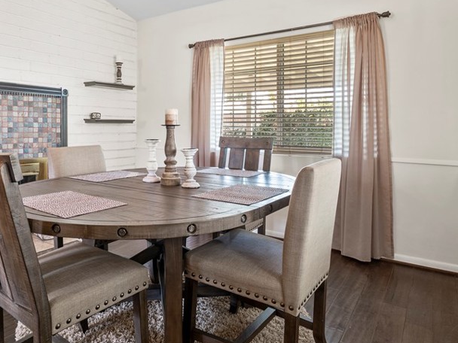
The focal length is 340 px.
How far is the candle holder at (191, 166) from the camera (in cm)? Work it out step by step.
Edge pixels: (190, 148), (190, 188)
True size ~ 20.8 cm
Apparent size = 188 - 148 = 40 px
Distance = focal length * true size / apparent size = 340 * 20.8 / 40 = 176.8 cm
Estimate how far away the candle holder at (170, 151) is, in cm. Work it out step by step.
Edge pixels: (170, 124), (170, 186)
True size ~ 33.1 cm
Apparent size = 186 - 124 = 62 px
Distance = focal length * true size / apparent size = 340 * 33.1 / 62 = 181.5 cm
